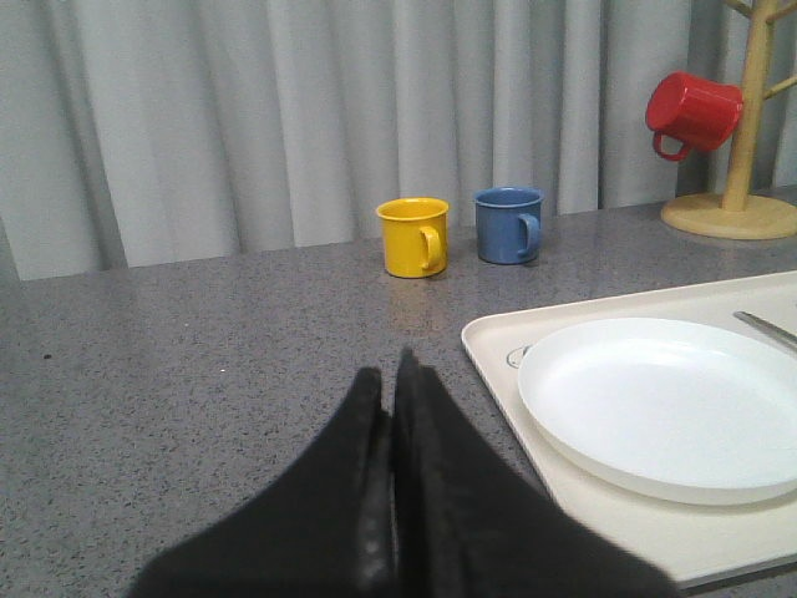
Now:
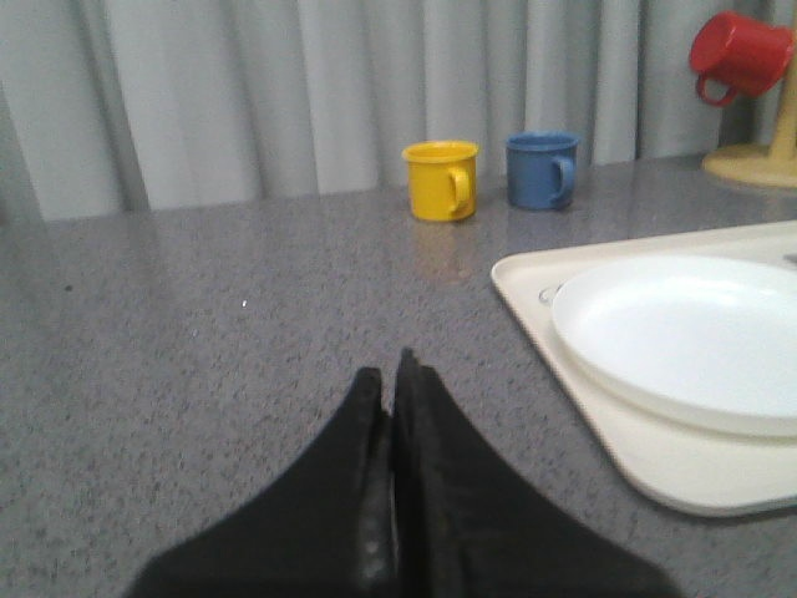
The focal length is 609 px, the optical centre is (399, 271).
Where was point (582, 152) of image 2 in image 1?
[547, 203]
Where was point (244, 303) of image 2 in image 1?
[223, 370]
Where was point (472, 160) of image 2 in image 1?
[443, 217]
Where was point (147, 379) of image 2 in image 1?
[128, 457]
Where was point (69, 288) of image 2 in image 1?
[47, 357]
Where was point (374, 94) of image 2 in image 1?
[347, 151]
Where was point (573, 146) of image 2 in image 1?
[538, 202]
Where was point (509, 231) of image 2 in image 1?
[479, 287]
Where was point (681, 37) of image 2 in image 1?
[638, 93]
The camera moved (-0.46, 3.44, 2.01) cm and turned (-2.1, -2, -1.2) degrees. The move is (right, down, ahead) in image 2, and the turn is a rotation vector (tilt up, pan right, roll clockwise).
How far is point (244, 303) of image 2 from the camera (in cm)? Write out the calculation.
In image 1: (223, 370)
Lens distortion: small
Without the rotation = (223, 370) rotated by (2.1, 2, 1.2) degrees = (245, 343)
Disparity in y = 343 - 303 = 40 px
Pixels from centre = 343 - 271 = 72 px
Depth = (focal length · move down - pixels from centre · move ahead) / disparity = (609 · 3.44 - 72 · 2.01) / 40 = (2094.96 - 144.72) / 40 = 1950.24 / 40 = 48.8 cm
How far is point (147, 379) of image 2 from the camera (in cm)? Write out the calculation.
In image 1: (128, 457)
Lens distortion: small
Without the rotation = (128, 457) rotated by (2.1, 2, 1.2) degrees = (152, 425)
Disparity in y = 425 - 379 = 46 px
Pixels from centre = 425 - 271 = 154 px
Depth = (focal length · move down - pixels from centre · move ahead) / disparity = (609 · 3.44 - 154 · 2.01) / 46 = (2094.96 - 309.54) / 46 = 1785.42 / 46 = 38.8 cm
